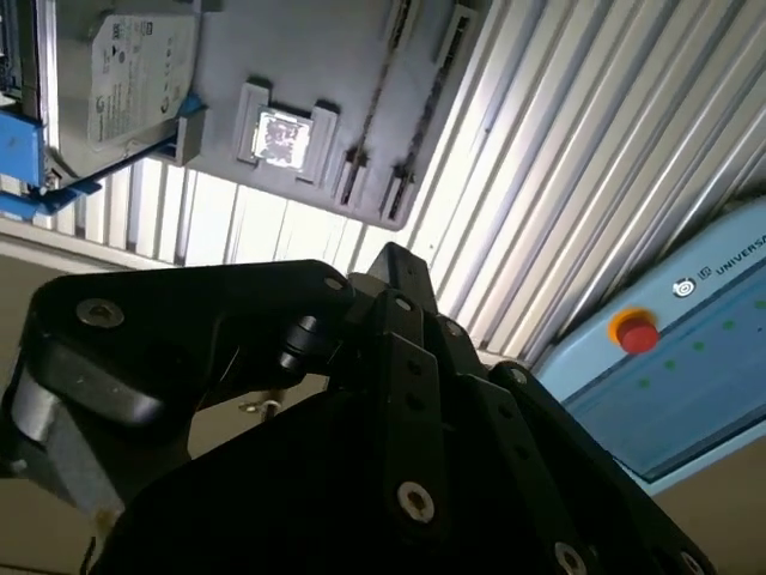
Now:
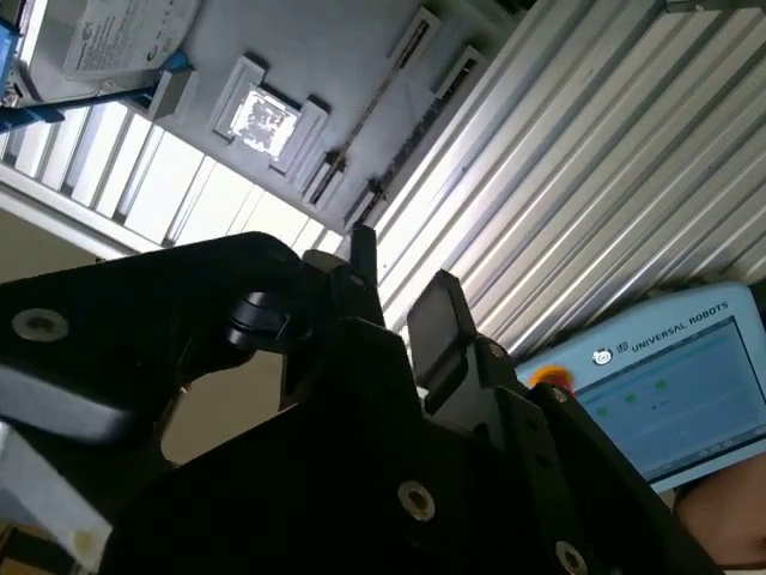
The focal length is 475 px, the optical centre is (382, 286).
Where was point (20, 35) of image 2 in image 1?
[44, 126]
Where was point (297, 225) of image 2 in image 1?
[337, 228]
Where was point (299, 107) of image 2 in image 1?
[309, 115]
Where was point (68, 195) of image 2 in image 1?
[133, 251]
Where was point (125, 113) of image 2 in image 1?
[160, 166]
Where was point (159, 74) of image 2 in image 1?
[177, 122]
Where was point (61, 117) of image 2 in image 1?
[99, 187]
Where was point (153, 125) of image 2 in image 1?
[186, 169]
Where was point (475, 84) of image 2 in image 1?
[476, 41]
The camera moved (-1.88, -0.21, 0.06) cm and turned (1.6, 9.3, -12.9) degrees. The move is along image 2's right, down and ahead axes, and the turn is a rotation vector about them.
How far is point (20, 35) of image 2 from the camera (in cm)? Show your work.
Same point in image 1: (44, 126)
Lens distortion: small
Without the rotation = (44, 126) rotated by (-1.6, -9.3, 12.9) degrees = (-31, 31)
Parallax in x = -31 − 20 = -51 px
Pixels from centre = -31 − 382 = -413 px
Depth = (focal length × move right − pixels from centre × move ahead) ÷ parallax = (475 × (-1.88) − (-413) × 0.06) ÷ (-51) = (-893 − (-24.78)) ÷ (-51) = -868.22 ÷ (-51) = 17.0 cm
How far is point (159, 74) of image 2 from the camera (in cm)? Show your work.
Same point in image 1: (177, 122)
Lens distortion: small
Without the rotation = (177, 122) rotated by (-1.6, -9.3, 12.9) degrees = (127, 71)
Parallax in x = 127 − 159 = -32 px
Pixels from centre = 127 − 382 = -255 px
Depth = (focal length × move right − pixels from centre × move ahead) ÷ parallax = (475 × (-1.88) − (-255) × 0.06) ÷ (-32) = (-893 − (-15.3)) ÷ (-32) = -877.7 ÷ (-32) = 27.4 cm
